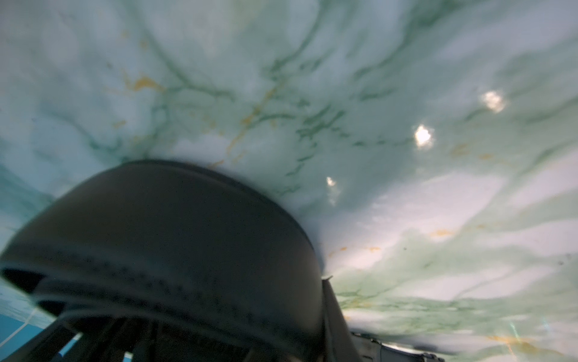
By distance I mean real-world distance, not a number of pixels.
The Euclidean distance from pixel <101, 82> to pixel <408, 44> measures 0.081m.
Measured from the camera, pixel <408, 44> is 0.042m away.
In this image, the depth of pixel <163, 118> is roughly 0.061m.
From where the picture was taken, pixel <531, 250> is about 0.070m away.
Relative to the camera, pixel <299, 319> sits at a depth of 0.059m.
